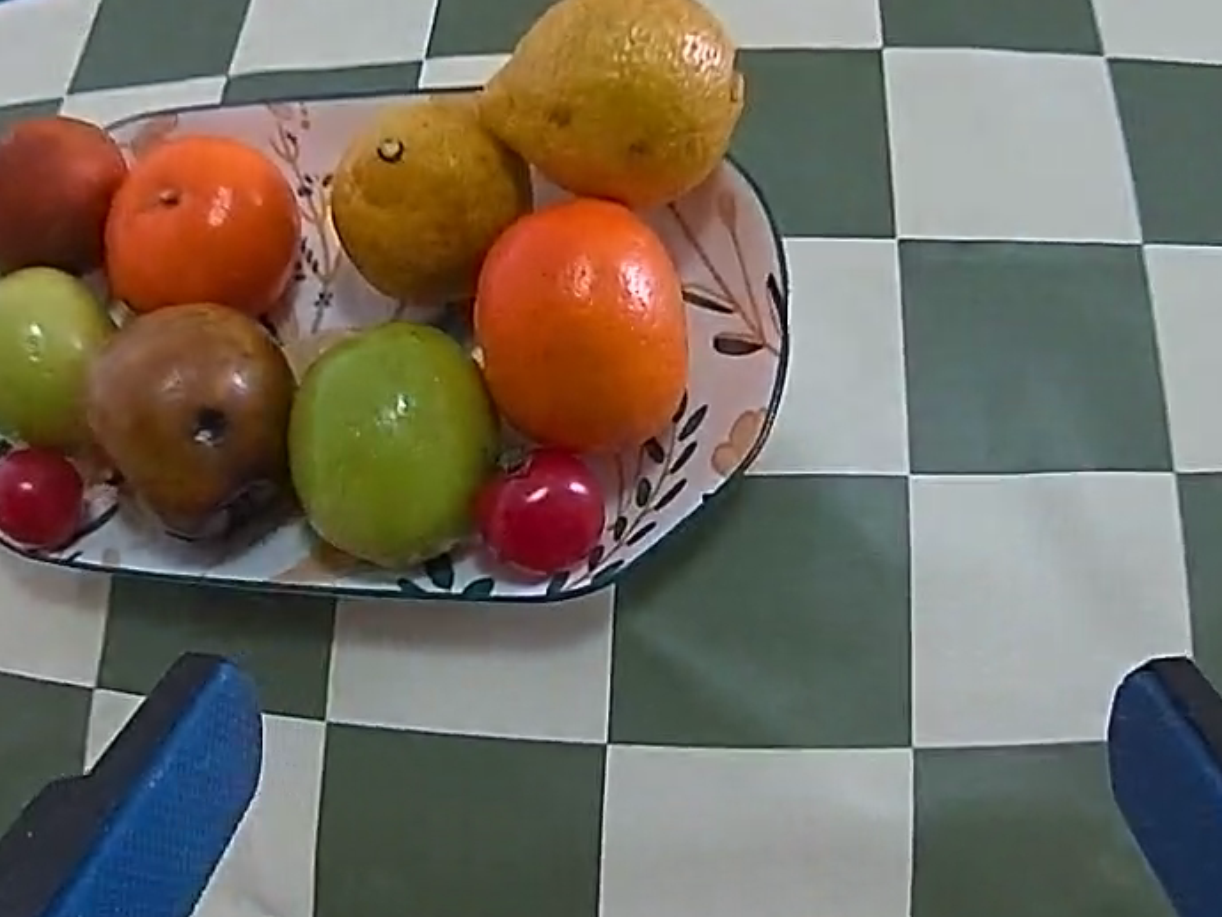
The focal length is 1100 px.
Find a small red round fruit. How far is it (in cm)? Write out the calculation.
Pixel: (545, 513)
Endpoints: (489, 550), (598, 480)
Size in the image = √((598 - 489)² + (550 - 480)²) = 130 px
Real size ≈ 3.1 cm
Depth = focal length × real size / size in the image = 1100 × 3.1 / 130 = 26.2 cm
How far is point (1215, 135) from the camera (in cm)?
33.5
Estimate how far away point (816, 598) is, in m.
0.287
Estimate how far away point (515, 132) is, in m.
0.281
